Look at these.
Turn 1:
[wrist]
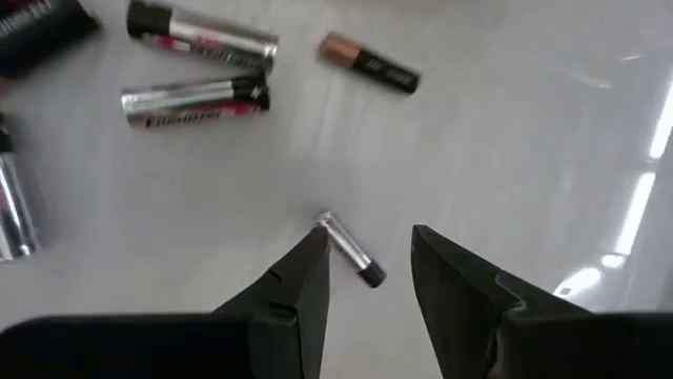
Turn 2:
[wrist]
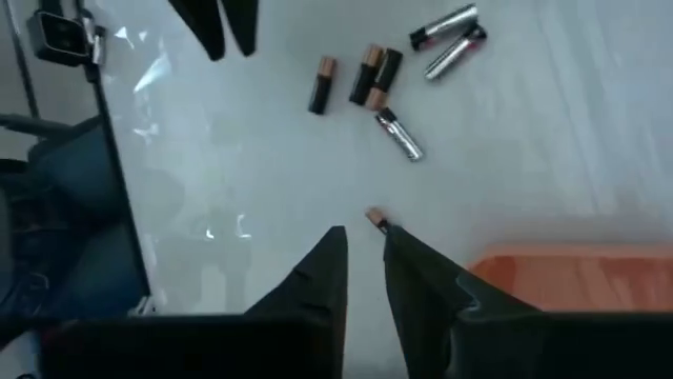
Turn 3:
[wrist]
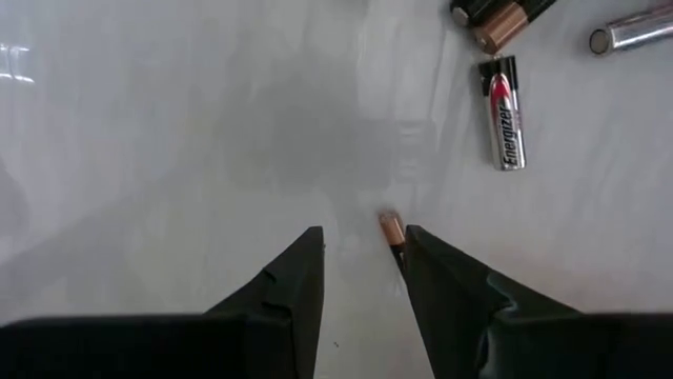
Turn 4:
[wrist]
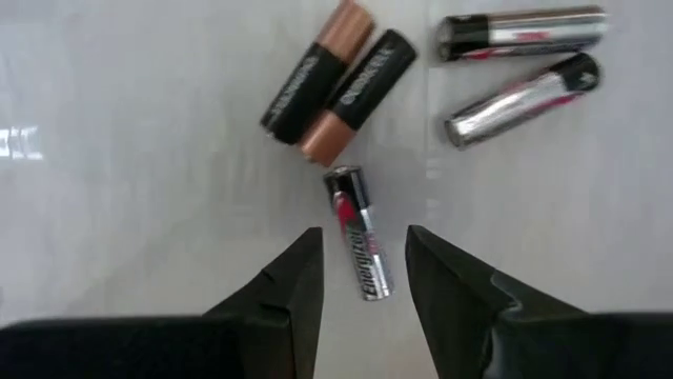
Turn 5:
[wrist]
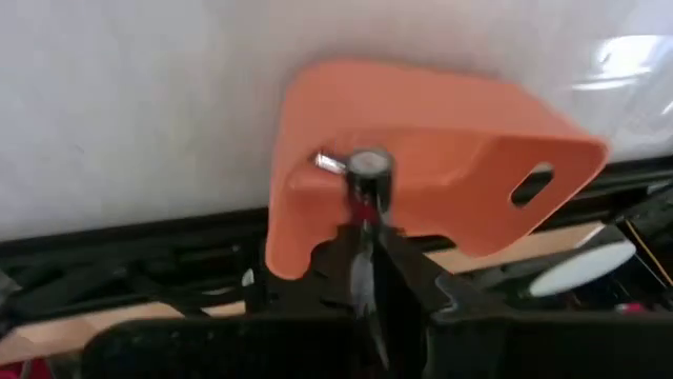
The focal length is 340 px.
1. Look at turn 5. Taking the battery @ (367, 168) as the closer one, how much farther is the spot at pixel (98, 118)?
2.2 inches
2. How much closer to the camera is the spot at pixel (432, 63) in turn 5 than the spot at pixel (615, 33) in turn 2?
2.1 inches
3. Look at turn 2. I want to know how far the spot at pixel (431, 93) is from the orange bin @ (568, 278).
6.6 inches
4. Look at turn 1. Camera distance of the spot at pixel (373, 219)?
6.4 inches
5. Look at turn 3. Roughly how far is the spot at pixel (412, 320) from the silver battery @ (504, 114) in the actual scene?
4.5 inches
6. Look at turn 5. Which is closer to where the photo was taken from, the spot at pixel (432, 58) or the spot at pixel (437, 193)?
the spot at pixel (432, 58)
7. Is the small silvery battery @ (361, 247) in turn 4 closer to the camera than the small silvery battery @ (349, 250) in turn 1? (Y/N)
Y
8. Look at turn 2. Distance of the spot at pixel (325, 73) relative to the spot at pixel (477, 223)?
6.8 inches
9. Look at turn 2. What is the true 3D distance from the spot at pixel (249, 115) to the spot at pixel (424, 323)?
11.9 inches
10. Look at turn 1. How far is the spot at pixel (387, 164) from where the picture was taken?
6.3 inches
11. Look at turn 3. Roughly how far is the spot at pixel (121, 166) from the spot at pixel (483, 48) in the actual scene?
6.7 inches
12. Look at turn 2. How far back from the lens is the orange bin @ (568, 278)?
9.6 inches
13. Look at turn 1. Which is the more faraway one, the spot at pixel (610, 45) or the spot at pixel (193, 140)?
the spot at pixel (610, 45)
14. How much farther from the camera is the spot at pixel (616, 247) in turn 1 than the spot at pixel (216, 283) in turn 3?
1.5 inches
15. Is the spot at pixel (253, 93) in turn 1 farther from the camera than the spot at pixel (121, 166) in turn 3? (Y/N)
N
